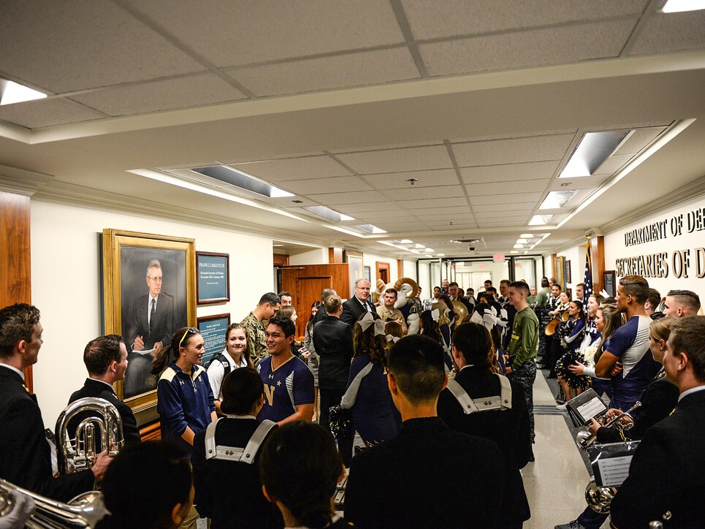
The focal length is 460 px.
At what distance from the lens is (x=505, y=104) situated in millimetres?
2292

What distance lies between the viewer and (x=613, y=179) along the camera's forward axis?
4.50m

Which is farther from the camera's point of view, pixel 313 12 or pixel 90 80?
pixel 90 80

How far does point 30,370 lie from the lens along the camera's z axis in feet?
10.3

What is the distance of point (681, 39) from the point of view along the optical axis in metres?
1.81

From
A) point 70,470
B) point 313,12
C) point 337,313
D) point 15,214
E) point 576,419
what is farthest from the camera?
point 337,313

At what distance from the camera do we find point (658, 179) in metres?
4.22

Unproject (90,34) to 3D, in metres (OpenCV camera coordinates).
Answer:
(-0.95, -0.84, 1.66)

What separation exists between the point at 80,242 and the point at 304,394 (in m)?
2.59

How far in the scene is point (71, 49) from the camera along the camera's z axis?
1.76m

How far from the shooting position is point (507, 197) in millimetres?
5484

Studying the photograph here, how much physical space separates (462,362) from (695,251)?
3.71 m

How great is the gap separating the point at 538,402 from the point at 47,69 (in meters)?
6.33

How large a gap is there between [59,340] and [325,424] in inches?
88.8

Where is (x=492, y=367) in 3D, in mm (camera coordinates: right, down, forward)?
(694, 514, 2282)

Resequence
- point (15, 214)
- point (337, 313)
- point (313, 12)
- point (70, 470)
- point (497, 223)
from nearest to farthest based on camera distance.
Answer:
point (313, 12), point (70, 470), point (15, 214), point (337, 313), point (497, 223)

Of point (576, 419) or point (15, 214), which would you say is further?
point (15, 214)

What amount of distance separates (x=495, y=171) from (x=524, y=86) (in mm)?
2026

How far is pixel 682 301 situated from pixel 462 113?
224 centimetres

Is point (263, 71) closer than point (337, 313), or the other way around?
point (263, 71)

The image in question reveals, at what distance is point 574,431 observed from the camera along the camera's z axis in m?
4.93

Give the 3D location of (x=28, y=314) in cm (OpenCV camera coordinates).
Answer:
(-142, 22, 200)

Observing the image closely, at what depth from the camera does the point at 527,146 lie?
329 centimetres
